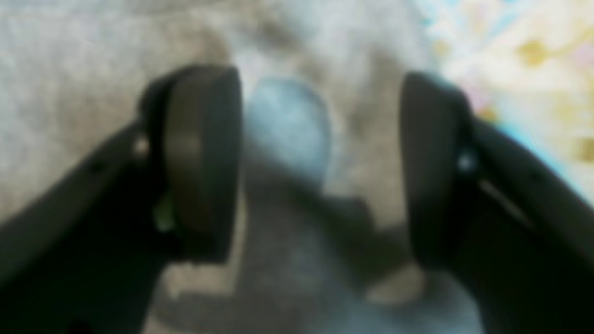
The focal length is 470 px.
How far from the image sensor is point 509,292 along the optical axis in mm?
77

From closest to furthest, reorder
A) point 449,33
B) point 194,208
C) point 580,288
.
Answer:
point 580,288, point 194,208, point 449,33

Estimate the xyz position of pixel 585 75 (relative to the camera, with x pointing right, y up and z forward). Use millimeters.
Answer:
(85, 27, 132)

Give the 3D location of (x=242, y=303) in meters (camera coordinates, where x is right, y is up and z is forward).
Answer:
(-0.017, -0.042, 0.150)

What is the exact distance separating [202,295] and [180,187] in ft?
0.249

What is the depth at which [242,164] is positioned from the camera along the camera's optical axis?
0.145m

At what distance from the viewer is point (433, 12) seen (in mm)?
135

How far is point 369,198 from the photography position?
0.466 ft

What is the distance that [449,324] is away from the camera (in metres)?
0.143

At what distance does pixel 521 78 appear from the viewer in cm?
13.4

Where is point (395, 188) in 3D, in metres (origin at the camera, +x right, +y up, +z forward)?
(0.030, -0.006, 0.141)

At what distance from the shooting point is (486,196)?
0.079 m

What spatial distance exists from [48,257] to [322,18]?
4.02 inches

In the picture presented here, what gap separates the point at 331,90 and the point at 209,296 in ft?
0.247

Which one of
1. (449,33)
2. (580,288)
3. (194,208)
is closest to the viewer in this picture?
(580,288)

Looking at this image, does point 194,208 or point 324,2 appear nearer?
point 194,208

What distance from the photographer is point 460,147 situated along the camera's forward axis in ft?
0.272

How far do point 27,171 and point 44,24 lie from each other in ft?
0.156

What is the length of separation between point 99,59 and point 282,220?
0.077 metres

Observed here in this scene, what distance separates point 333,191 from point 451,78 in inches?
1.93

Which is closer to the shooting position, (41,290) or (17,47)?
(41,290)

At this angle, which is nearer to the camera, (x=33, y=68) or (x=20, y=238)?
(x=20, y=238)

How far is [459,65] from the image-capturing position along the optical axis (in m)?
0.135
